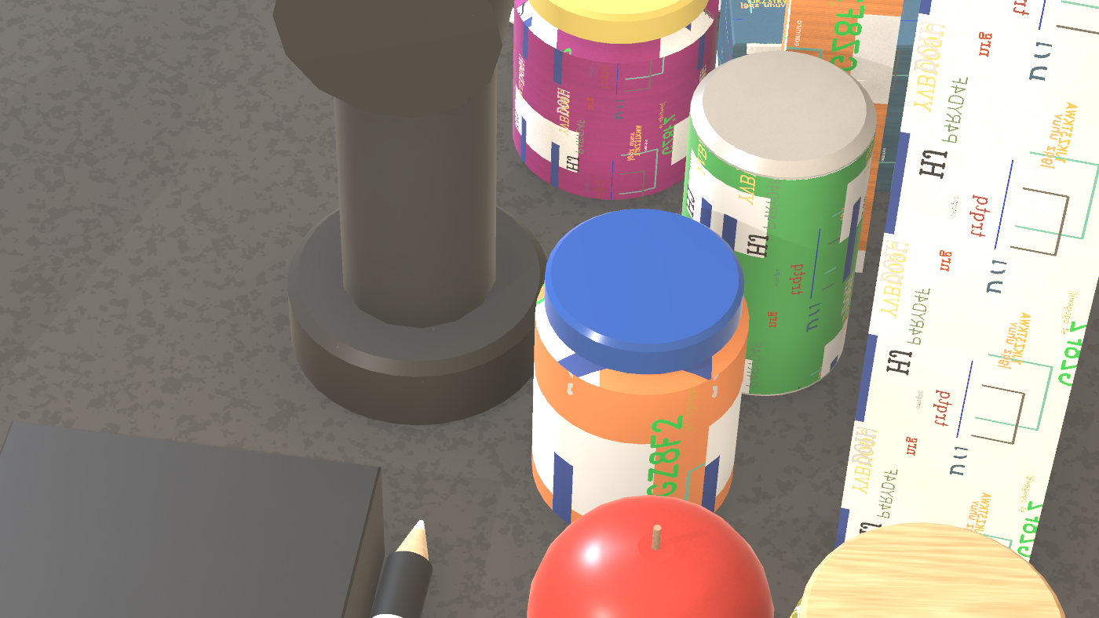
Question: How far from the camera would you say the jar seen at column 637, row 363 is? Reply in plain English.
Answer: The range from the camera to the jar seen at column 637, row 363 is 35.0 in.

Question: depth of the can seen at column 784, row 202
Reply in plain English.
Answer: Measured from the camera, the can seen at column 784, row 202 is 36.6 in away.

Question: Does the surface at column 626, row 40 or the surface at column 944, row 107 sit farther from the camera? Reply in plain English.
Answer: In this photo, of the surface at column 626, row 40 and the surface at column 944, row 107, the more distant one is the surface at column 626, row 40.

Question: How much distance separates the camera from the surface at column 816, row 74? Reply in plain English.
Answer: From the look of it, the surface at column 816, row 74 is 37.5 in from the camera.

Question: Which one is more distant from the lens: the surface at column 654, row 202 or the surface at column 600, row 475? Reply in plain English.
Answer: Of the pair the surface at column 654, row 202 and the surface at column 600, row 475, the one farther out is the surface at column 654, row 202.

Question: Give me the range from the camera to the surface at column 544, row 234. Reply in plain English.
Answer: The estimated depth of the surface at column 544, row 234 from the camera is 42.0 in.

